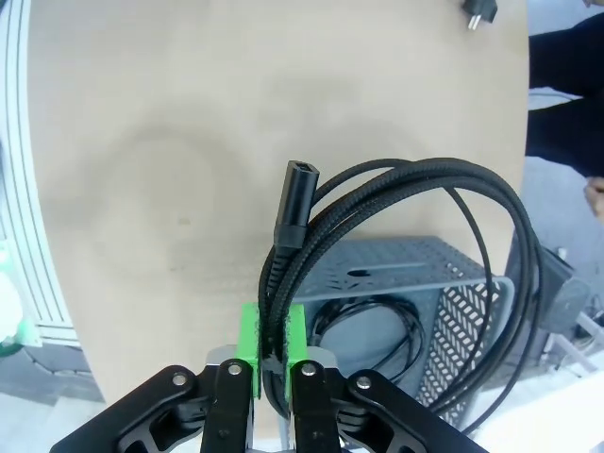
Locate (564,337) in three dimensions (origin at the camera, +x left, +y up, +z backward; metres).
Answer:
(-1.728, -0.677, -1.713)

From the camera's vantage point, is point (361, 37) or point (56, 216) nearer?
point (361, 37)

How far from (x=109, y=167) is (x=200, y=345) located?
0.795 ft

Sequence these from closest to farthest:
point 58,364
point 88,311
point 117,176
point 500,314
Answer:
point 500,314
point 117,176
point 88,311
point 58,364

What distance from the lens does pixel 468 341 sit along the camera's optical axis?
34.1 cm

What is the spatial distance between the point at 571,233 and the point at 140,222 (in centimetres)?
198.2

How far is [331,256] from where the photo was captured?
1.097ft

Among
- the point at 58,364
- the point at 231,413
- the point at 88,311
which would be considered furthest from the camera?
the point at 58,364

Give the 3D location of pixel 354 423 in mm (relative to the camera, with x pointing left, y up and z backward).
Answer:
(-16, -57, -93)

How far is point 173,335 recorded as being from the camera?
0.400 metres

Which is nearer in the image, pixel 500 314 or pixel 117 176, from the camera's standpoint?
pixel 500 314

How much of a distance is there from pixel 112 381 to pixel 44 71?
0.426 metres

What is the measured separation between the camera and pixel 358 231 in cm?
37.3

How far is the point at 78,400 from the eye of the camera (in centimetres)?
144.8

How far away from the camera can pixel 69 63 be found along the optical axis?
0.896 ft

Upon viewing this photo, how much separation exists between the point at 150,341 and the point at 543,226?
68.47 inches

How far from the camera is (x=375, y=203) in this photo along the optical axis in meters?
0.128

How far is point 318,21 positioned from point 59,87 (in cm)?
28.3

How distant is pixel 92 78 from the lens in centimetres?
28.4

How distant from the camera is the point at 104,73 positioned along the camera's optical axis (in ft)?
0.932

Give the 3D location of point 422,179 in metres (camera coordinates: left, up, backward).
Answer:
(-0.048, 0.022, -0.130)

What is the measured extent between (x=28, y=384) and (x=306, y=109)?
2214mm
